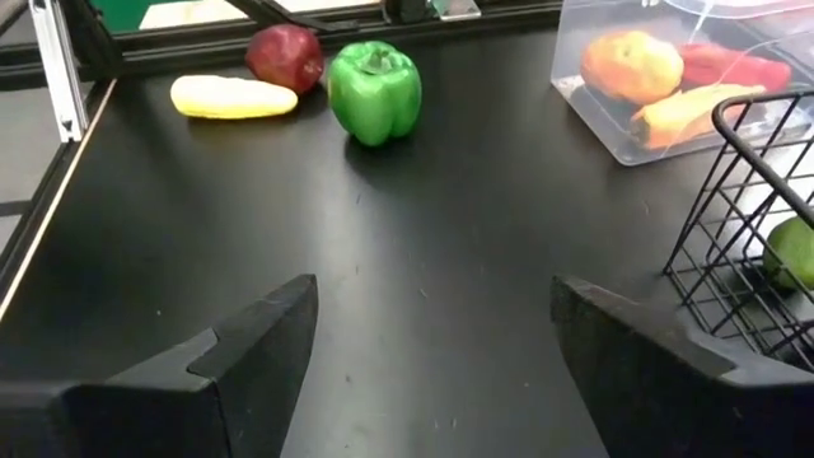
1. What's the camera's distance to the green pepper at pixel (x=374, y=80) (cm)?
33.9 cm
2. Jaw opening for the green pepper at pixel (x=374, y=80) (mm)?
76 mm
